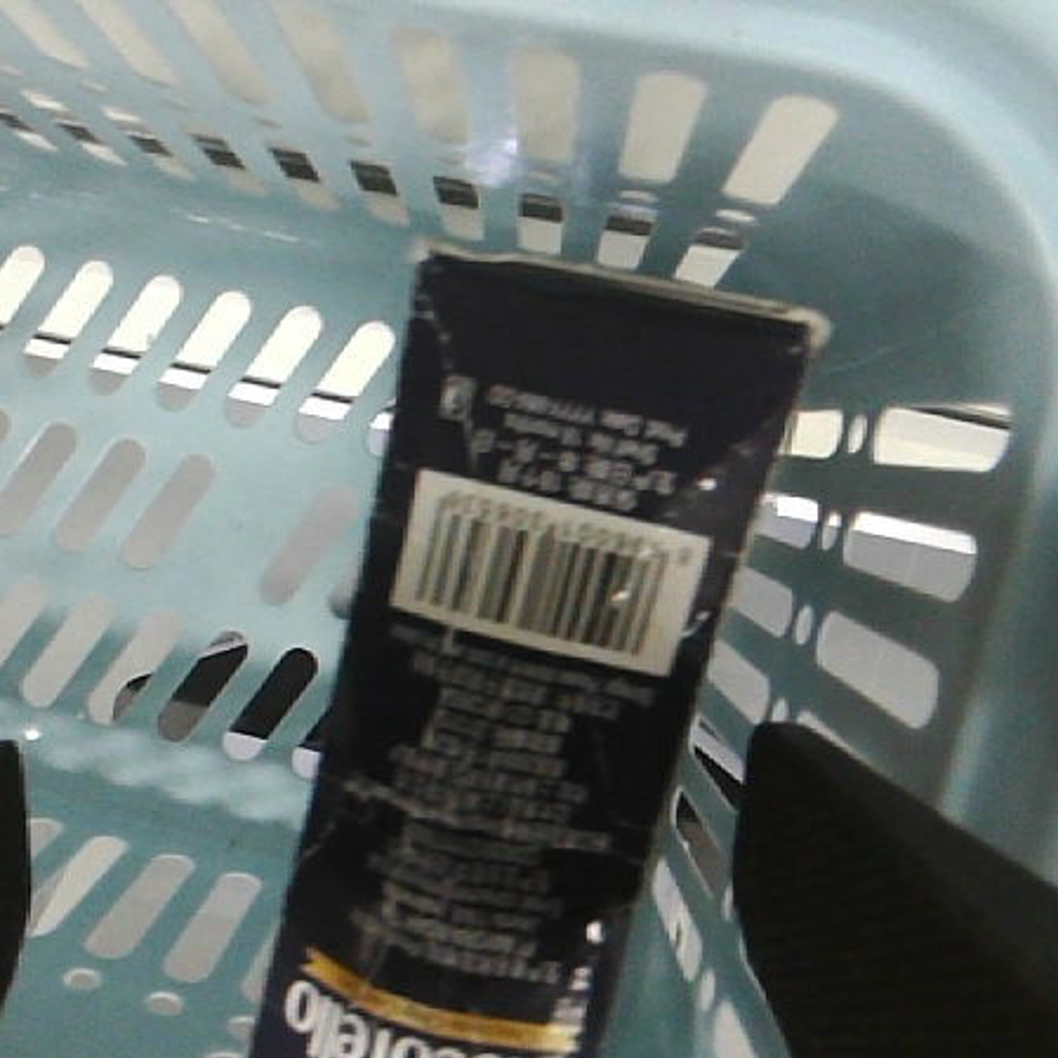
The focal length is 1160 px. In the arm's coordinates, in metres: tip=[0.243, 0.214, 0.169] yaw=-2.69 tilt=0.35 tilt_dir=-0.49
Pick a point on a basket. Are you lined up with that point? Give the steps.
Basket: at (17, 293)
Going straight down, the gripper lands at: (382, 821)
Error right in the picture: about -0.123 m
Error up in the picture: about 0.072 m
Picture right, in the arm's axes = (cos(yaw), sin(yaw)) = (cos(-2.69), sin(-2.69)) = (-0.900, -0.436)
Picture up, in the arm's axes = (-sin(yaw), cos(yaw)) = (0.436, -0.900)
Move = error right * picture right + error up * picture up = -0.123 * (-0.900, -0.436) + 0.072 * (0.436, -0.900) = (0.142, -0.011) m
Target = tip + move = (0.243, 0.214) + (0.142, -0.011) = (0.385, 0.203) m
Length of the move = sqrt(0.142^2 + (-0.011)^2) = 0.142 m
Lined up (within 0.02 m)? 0.142 >= 0.02, so no
